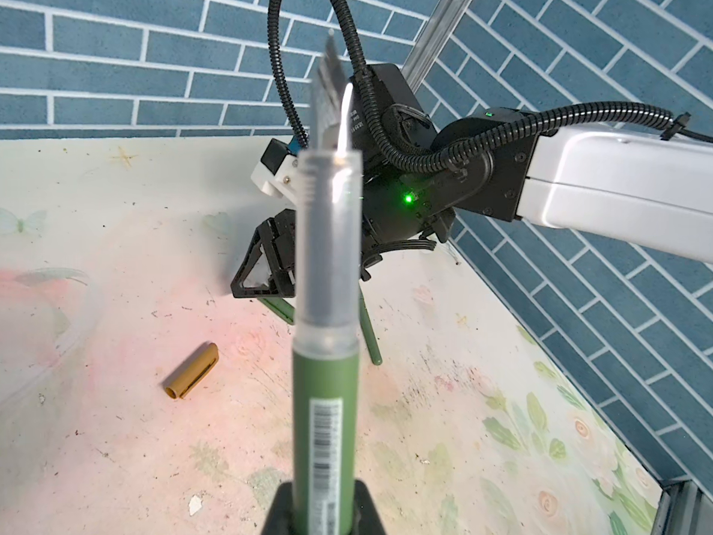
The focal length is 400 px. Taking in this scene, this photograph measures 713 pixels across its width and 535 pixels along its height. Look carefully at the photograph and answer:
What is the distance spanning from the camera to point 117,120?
0.468m

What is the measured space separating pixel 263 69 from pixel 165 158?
0.181m

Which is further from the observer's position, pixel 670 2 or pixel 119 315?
pixel 670 2

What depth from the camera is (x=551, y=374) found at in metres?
0.628

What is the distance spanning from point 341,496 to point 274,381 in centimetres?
33.7

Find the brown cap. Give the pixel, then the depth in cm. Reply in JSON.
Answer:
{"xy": [192, 369], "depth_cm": 34.2}

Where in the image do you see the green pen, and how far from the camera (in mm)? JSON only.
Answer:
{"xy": [327, 419], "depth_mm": 61}

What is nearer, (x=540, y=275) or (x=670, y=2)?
(x=670, y=2)

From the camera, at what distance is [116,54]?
414mm

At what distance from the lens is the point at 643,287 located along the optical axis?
24.31 inches

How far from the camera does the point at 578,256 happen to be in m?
0.663

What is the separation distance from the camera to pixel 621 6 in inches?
22.06

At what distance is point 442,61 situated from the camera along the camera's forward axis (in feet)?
2.391

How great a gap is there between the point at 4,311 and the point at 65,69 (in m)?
0.243

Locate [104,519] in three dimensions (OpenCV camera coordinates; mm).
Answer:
(-173, 160, 261)

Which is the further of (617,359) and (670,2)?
(617,359)

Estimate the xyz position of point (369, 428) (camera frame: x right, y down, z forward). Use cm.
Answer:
(1.0, 15.1, 41.0)

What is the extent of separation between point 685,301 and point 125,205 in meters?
0.723

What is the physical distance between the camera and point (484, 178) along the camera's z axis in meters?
0.243
